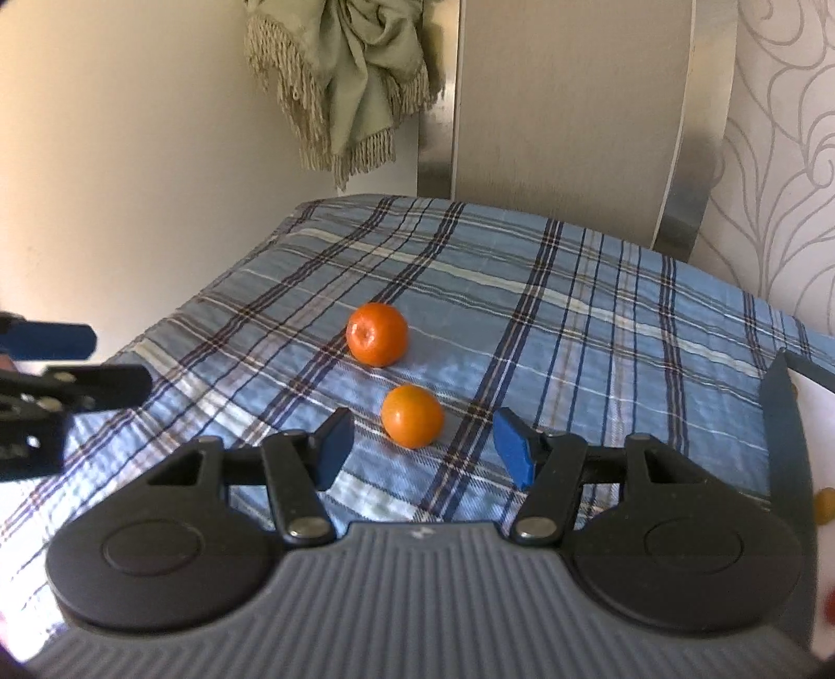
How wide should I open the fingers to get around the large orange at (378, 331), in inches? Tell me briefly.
The large orange at (378, 331) has a width of 1.5 in.

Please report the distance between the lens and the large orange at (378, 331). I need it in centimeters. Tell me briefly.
Measured from the camera, the large orange at (378, 331) is 22.8 cm away.

